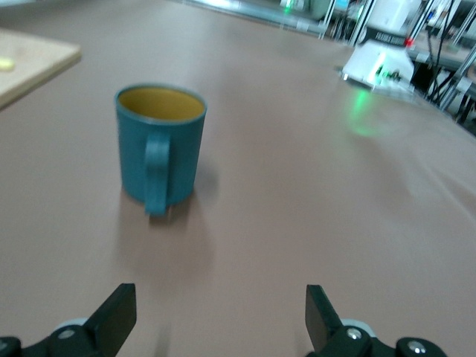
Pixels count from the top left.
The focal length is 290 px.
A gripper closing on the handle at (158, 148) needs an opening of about 2 cm.
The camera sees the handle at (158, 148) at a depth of 23 cm.
